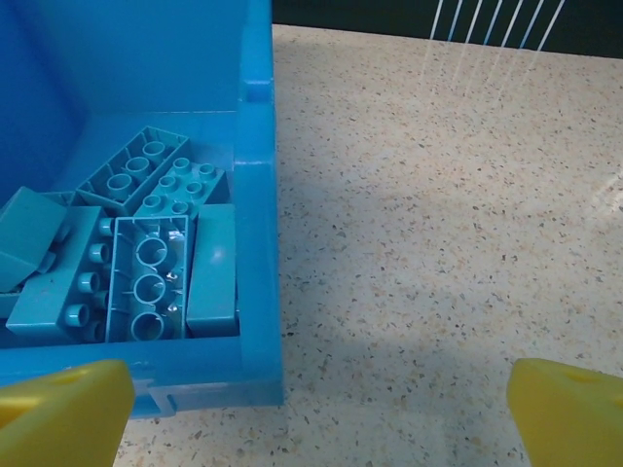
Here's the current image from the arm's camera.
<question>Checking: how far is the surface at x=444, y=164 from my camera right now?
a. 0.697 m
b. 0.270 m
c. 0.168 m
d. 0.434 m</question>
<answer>b</answer>
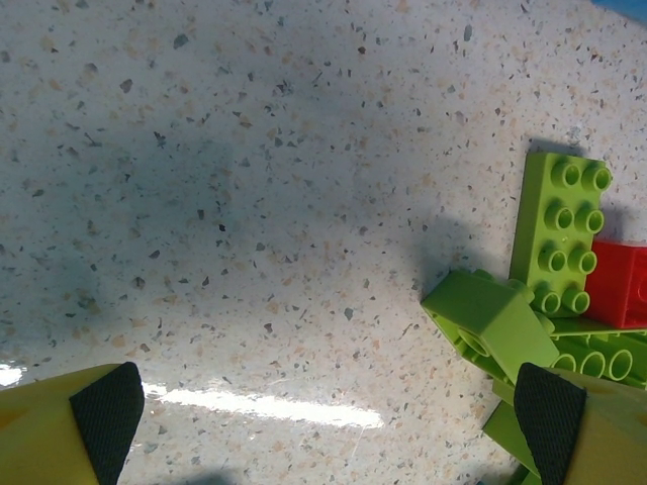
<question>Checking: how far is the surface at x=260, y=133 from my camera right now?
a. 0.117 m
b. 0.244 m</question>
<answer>a</answer>
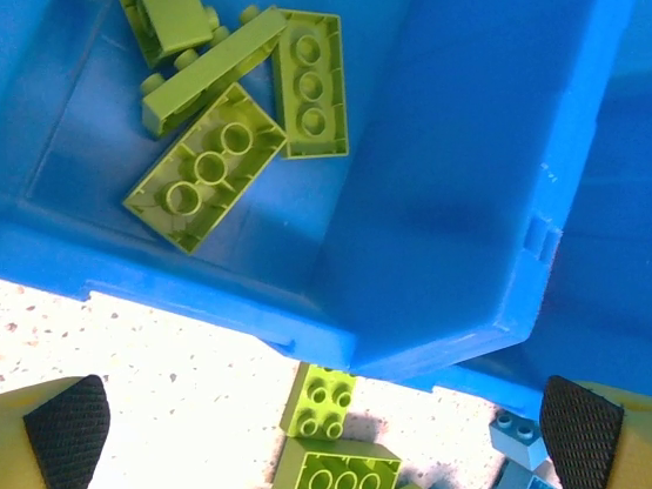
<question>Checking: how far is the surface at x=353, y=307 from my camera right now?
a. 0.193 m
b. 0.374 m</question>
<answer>a</answer>
